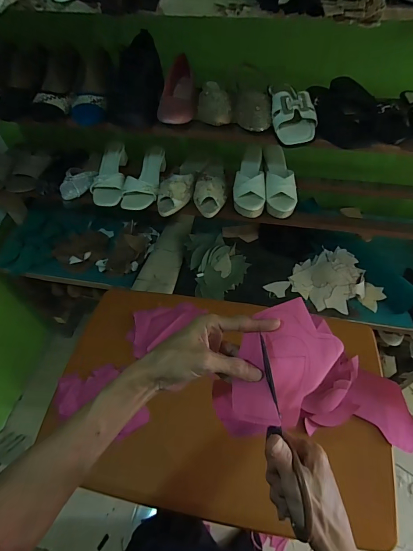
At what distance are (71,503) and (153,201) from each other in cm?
112.7

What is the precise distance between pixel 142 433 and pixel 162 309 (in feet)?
1.011

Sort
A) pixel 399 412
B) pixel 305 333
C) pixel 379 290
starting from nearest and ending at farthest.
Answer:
1. pixel 305 333
2. pixel 399 412
3. pixel 379 290

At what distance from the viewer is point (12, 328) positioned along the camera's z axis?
4.073 feet

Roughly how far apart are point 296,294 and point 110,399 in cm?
75.6

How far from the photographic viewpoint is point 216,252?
3.436 feet

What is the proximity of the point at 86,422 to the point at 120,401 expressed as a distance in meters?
0.039

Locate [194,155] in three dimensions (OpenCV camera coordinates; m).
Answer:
(-0.038, -0.363, 1.012)

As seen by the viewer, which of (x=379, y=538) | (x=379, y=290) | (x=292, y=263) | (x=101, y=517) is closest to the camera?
(x=379, y=538)

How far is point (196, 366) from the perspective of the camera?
0.361 m

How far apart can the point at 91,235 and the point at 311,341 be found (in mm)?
947

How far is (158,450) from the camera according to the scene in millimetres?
711

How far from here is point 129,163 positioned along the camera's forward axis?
1018mm

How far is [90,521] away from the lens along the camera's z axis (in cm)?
120.4

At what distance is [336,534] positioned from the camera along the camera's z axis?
1.046 feet

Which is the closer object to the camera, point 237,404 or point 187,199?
point 237,404

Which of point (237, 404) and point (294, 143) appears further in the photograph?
point (294, 143)

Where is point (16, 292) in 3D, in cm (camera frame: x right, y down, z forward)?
(-67.6, 6.0, 118.5)

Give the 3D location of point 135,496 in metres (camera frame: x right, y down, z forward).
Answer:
(-0.145, 0.453, 0.684)

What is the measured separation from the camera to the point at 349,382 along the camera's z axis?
0.755 metres

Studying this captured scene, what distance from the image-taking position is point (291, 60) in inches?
36.10

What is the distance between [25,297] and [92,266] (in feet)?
1.167

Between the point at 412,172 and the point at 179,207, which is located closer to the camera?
the point at 179,207
